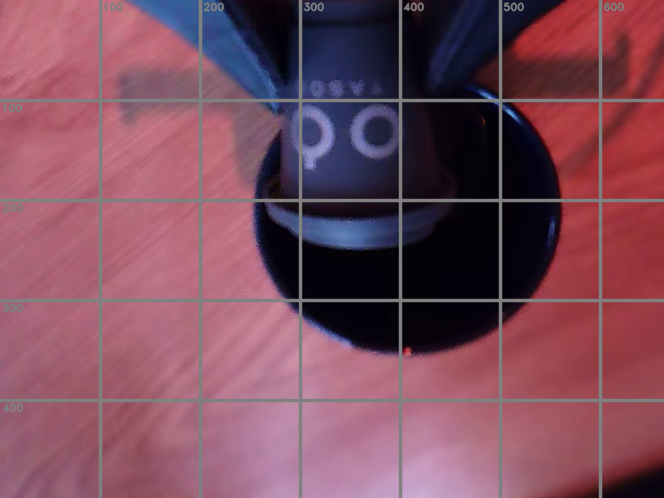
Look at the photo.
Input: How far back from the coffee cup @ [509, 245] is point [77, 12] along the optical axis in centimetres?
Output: 5.3
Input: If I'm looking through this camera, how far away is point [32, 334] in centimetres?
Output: 32.4
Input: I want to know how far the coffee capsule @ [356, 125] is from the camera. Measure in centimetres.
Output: 10.9
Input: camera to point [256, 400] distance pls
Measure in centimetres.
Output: 32.9
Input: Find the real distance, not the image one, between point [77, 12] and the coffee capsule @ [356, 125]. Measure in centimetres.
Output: 20.0
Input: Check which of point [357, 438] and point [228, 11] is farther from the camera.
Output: point [357, 438]
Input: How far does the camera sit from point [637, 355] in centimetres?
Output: 30.4
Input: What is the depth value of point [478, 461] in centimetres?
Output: 33.4
